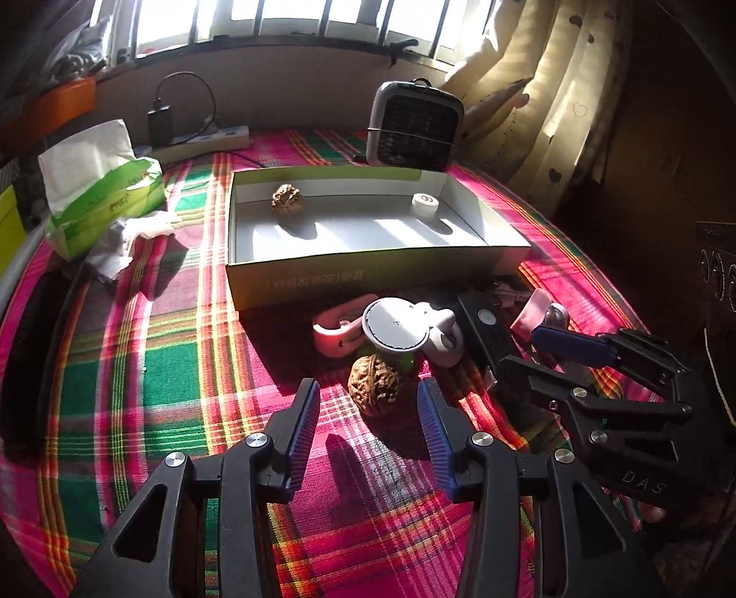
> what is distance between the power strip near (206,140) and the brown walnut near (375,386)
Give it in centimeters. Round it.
Approx. 44 cm.
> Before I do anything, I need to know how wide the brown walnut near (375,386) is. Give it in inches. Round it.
Approx. 1 in.
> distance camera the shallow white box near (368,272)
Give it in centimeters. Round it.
Approx. 17 cm.
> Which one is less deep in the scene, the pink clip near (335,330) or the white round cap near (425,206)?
The pink clip.
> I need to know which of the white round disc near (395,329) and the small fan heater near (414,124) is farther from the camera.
The small fan heater.
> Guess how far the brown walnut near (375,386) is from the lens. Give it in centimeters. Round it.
Approx. 12 cm.
